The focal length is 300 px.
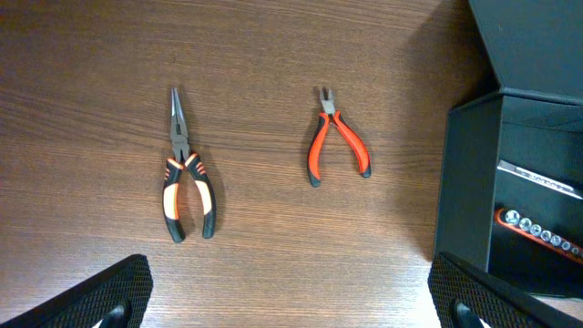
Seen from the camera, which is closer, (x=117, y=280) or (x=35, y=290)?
(x=117, y=280)

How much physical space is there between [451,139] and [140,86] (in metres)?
0.358

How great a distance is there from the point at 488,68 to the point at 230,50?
0.310m

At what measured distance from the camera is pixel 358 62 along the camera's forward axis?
0.346 m

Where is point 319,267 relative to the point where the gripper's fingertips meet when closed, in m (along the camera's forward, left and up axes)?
(0.236, -0.031, -0.081)

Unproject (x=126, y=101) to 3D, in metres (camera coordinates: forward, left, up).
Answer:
(0.328, 0.185, 0.070)

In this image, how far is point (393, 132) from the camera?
344mm

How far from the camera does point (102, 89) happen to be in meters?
0.327

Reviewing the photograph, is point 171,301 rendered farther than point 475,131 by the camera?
Yes

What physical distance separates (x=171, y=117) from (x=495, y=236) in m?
0.397

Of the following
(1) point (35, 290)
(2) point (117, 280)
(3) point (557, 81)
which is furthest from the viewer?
(1) point (35, 290)

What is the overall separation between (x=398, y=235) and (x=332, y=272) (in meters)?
0.086

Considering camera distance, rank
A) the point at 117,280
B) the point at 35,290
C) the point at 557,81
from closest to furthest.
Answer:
the point at 117,280 → the point at 557,81 → the point at 35,290

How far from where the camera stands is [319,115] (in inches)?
13.35

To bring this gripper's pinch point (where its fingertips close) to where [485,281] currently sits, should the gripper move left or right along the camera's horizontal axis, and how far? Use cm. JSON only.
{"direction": "right", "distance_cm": 4.8}

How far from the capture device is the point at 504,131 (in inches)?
13.76

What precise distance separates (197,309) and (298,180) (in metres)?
0.179

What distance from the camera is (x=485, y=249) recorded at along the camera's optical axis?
263 mm

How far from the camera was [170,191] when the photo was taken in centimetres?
30.8

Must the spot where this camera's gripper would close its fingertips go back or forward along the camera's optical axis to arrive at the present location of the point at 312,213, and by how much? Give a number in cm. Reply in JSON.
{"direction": "forward", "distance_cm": 23.9}

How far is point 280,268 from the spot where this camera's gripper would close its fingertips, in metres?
0.247

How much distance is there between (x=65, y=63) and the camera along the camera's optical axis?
326mm

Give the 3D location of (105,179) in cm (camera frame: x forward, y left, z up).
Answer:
(32.2, 20.5, -1.7)

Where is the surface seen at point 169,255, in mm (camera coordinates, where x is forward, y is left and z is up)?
(322, 134, -99)

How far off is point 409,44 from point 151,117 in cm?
31.1

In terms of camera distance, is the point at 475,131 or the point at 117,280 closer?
the point at 117,280

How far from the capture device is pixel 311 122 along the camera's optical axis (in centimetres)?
33.9
